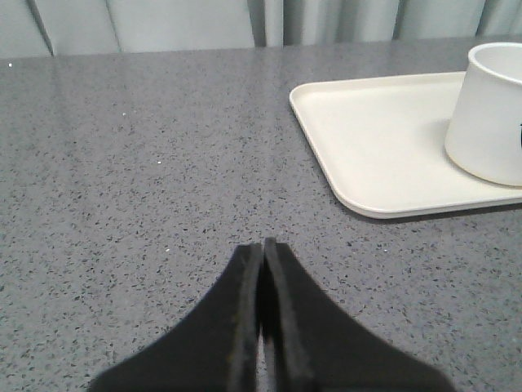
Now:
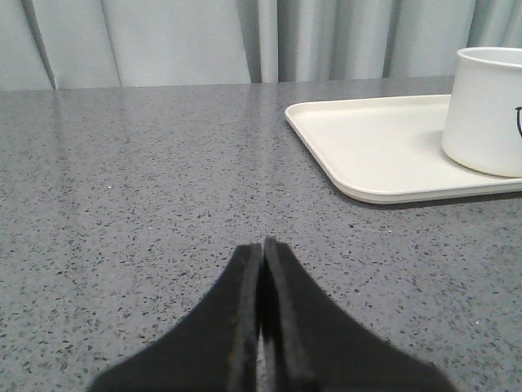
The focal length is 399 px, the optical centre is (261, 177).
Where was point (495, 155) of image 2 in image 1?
[496, 164]
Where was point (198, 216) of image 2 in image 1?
[203, 231]
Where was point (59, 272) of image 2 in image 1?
[78, 297]
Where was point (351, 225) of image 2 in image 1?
[349, 243]
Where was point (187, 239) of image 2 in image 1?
[193, 259]
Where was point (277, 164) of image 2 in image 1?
[280, 164]
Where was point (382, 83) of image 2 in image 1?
[391, 49]
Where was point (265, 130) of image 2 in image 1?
[269, 116]
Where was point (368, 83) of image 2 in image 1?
[376, 48]
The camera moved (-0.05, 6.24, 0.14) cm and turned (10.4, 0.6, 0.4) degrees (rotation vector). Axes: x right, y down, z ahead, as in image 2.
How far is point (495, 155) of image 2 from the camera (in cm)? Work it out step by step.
In image 1: (496, 164)
Lens distortion: small
Corrected for the turn = (496, 164) rotated by (-10.4, -0.6, -0.4) degrees = (493, 235)
Shift in y = 235 - 155 = 80 px
Pixels from centre = 235 - 177 = 58 px
Depth = (focal length * move down - pixels from centre * move ahead) / shift = (399 * 6.24 - 58 * 0.14) / 80 = (2489.76 - 8.12) / 80 = 2481.64 / 80 = 31.0 cm
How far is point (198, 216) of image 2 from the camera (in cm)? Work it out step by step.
In image 1: (203, 231)
Lens distortion: small
Corrected for the turn = (203, 231) rotated by (-10.4, -0.6, -0.4) degrees = (197, 308)
Shift in y = 308 - 216 = 92 px
Pixels from centre = 308 - 177 = 131 px
Depth = (focal length * move down - pixels from centre * move ahead) / shift = (399 * 6.24 - 131 * 0.14) / 92 = (2489.76 - 18.34) / 92 = 2471.42 / 92 = 26.9 cm
